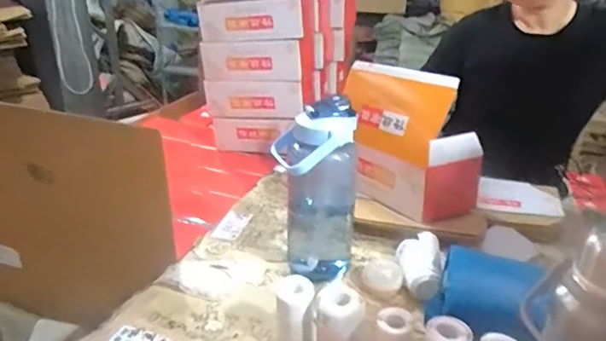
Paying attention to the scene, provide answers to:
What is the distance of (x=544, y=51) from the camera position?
4.100 feet

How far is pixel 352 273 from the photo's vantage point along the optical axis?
0.839 meters

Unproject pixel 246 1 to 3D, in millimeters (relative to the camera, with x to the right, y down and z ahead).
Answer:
(-156, -467, 1357)

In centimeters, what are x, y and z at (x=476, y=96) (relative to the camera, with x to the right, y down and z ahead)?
(46.9, -20.0, 133.2)

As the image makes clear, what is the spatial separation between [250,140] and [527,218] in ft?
2.764

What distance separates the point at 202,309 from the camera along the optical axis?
758mm

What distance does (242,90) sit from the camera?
1.454 m

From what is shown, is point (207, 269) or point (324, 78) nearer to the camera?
point (207, 269)

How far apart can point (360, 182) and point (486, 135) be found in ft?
1.856

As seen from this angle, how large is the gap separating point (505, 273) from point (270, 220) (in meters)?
0.491

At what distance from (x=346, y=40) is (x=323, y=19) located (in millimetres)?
176

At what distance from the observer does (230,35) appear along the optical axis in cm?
141.3

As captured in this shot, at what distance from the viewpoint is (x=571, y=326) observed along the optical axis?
1.744 feet

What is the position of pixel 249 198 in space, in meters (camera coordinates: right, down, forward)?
(-0.119, 0.062, 1.102)

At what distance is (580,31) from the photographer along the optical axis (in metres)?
1.200

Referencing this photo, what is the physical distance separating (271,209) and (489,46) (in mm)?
711

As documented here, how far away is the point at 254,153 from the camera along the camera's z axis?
1.539 metres

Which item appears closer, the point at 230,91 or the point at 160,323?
the point at 160,323

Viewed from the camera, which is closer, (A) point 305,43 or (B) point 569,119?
(B) point 569,119

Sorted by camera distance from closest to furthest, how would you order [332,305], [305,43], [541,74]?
[332,305] < [541,74] < [305,43]

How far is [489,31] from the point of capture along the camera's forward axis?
1255 millimetres

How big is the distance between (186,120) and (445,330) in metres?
1.293

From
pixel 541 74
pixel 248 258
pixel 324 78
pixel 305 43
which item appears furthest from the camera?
pixel 324 78
